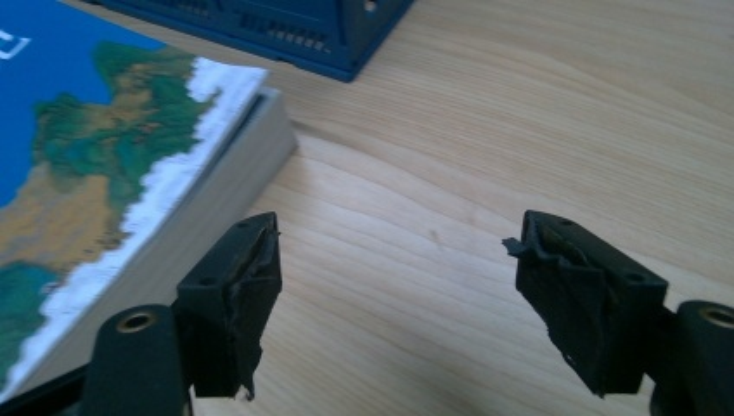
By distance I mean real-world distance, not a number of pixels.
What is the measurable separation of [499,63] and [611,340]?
0.601 feet

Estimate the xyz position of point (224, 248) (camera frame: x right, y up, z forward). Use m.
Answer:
(-0.029, -0.008, 0.077)

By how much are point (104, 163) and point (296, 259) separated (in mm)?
81

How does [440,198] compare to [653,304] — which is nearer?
[653,304]

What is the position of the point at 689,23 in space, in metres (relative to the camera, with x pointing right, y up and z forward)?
(0.190, 0.108, 0.221)

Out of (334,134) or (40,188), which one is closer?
(40,188)

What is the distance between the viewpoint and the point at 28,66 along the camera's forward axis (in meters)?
0.171

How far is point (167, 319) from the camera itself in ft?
0.201

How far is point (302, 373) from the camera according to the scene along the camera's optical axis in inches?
5.34

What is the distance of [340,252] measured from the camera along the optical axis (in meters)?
0.159

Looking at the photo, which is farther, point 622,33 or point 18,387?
point 622,33

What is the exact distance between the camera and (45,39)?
0.179 m

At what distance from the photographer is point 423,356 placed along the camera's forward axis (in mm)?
136

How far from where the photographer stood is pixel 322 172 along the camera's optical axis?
0.180 metres

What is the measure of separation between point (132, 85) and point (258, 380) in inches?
5.17

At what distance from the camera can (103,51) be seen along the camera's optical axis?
6.75 inches

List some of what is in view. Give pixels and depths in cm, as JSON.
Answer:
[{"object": "map-printed cover", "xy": [94, 165], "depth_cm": 14.1}]

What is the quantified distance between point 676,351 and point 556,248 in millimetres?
27
